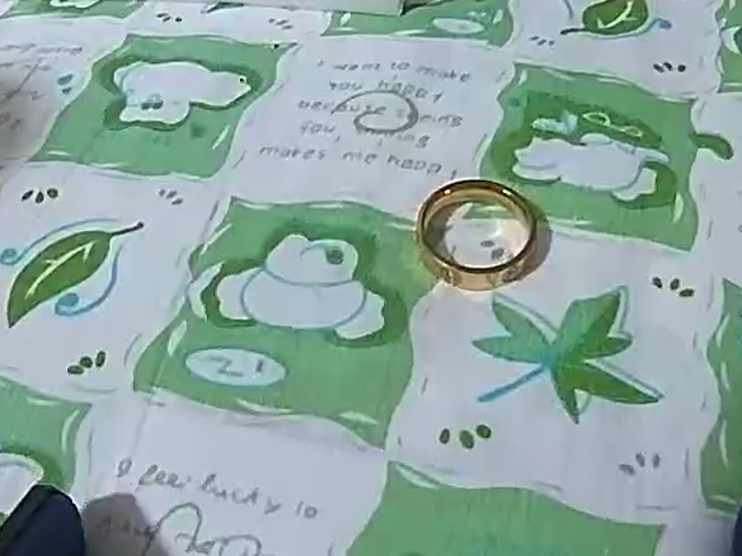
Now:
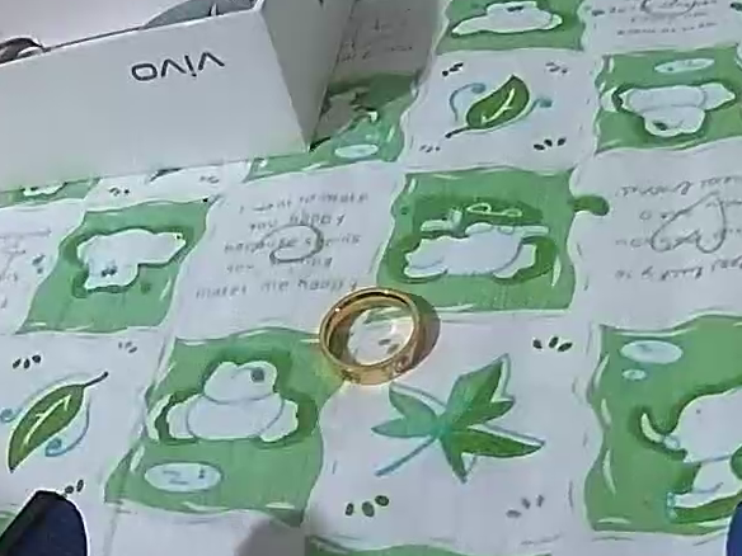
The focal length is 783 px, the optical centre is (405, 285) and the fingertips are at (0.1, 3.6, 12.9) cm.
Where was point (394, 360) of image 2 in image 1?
[500, 267]
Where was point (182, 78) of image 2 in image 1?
out of view
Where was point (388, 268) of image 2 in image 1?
[493, 161]
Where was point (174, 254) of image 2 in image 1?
[235, 99]
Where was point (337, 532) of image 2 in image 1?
[427, 461]
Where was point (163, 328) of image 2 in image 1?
[216, 182]
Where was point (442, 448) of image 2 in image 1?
[553, 380]
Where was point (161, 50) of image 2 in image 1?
out of view
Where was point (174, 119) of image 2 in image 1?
out of view
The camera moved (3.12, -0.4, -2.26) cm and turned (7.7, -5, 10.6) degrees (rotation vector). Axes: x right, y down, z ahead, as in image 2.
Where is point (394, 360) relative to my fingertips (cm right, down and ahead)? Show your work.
Match in image 1: (500, 267)
Lens distortion: small
Corrected for the turn = (500, 267) rotated by (-7.7, 5, -10.6) degrees = (575, 349)
Shift in x = 575 − 394 = 181 px
Pixels from centre = 575 − 405 = 170 px
Depth = (focal length × move right − pixels from centre × move ahead) ÷ shift = (783 × 3.12 − 170 × (-2.26)) ÷ 181 = (2442.96 − (-384.2)) ÷ 181 = 2827.16 ÷ 181 = 15.6 cm
Right of the camera = (x − centre x) × depth ÷ focal length = (394 − 405) × 15.6 ÷ 783 = -0.2 cm
Down from the camera = (y − centre y) × depth ÷ focal length = (360 − 285) × 15.6 ÷ 783 = 1.5 cm
From the fingertips = (right, down, depth) − fingertips = (-0.2, 1.5, 15.6) − (0.1, 3.6, 12.9) = (-0.3, -2.1, 2.7) cm
Between the fingers? no
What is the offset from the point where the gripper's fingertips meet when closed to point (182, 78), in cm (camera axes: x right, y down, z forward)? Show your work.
Match in image 1: out of view, so can't triangulate
Estimated depth ≈ 19.4 cm
Right of the camera ≈ -5.8 cm
Down from the camera ≈ -5.4 cm
From the fingertips = (right, down, depth) − fingertips = (-5.8, -5.4, 19.4) − (0.1, 3.6, 12.9) = (-5.9, -9.0, 6.5) cm
Between the fingers? no
